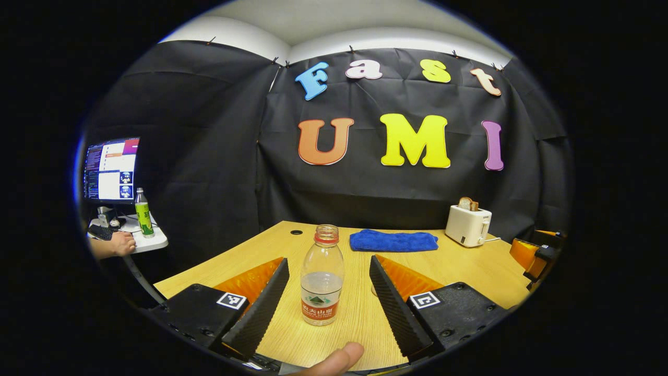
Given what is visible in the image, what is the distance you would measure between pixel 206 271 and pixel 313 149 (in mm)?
744

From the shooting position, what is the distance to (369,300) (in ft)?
0.859

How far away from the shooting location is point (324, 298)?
6.41 inches

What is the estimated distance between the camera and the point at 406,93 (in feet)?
2.302

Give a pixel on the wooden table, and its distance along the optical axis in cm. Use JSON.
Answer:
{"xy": [459, 266], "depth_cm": 34.3}

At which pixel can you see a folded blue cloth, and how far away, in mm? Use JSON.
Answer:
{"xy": [393, 240], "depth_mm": 548}

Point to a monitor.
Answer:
(110, 170)

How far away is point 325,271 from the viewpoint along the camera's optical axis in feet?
0.546

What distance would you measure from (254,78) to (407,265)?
1340 millimetres

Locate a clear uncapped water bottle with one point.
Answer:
(322, 279)

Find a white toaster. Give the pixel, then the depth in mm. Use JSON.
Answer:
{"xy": [467, 225], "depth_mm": 469}

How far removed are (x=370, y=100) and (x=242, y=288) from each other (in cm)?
96.2

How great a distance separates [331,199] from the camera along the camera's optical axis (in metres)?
0.778

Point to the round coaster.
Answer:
[373, 291]

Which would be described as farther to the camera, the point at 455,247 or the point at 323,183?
the point at 323,183

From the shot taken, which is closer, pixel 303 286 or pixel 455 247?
pixel 303 286

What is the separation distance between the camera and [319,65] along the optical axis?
0.864m

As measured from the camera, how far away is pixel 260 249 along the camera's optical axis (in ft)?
1.510

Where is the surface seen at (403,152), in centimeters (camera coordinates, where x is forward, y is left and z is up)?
(70.7, -32.9, 19.9)

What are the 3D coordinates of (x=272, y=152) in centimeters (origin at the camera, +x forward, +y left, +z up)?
(82.2, 32.4, 22.8)

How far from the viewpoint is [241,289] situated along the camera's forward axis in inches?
3.16

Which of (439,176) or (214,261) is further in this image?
(439,176)

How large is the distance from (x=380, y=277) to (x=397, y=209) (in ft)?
2.156
